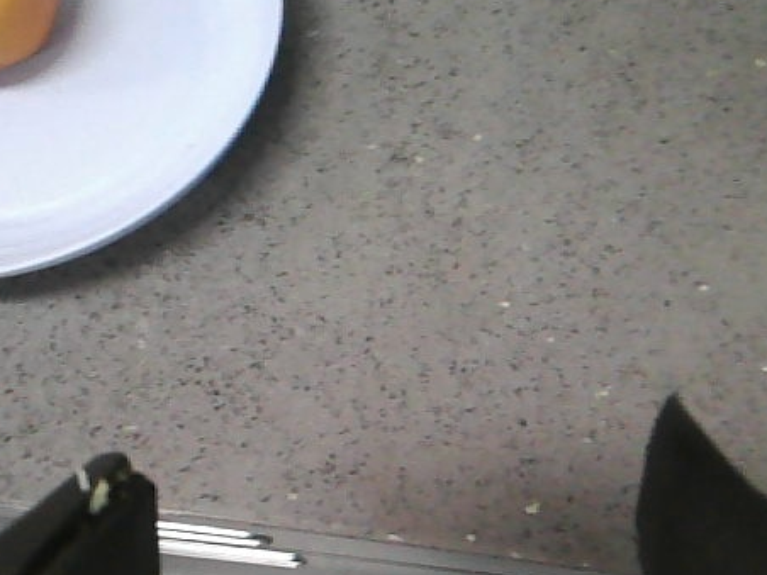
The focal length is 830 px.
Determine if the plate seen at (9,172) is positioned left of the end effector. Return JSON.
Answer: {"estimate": true}
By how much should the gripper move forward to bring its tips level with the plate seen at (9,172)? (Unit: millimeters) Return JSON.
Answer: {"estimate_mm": 223}
